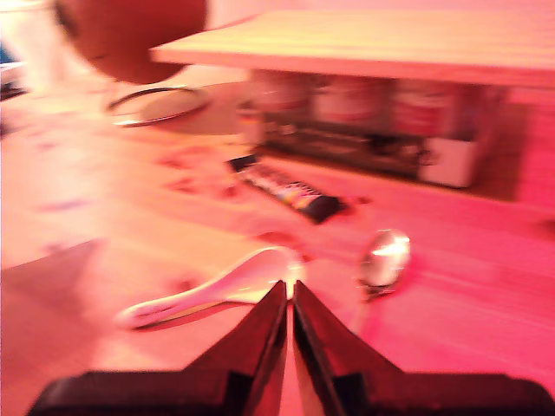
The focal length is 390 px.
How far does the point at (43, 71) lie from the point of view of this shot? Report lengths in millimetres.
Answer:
1061 millimetres
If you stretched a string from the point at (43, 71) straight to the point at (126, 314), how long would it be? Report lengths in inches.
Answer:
39.9 inches
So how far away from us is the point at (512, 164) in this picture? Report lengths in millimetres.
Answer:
480 millimetres
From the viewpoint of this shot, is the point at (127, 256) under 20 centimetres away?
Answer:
Nope
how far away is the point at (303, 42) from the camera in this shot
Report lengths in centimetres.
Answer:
48.0 centimetres
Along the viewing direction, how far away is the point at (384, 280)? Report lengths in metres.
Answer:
0.322 metres
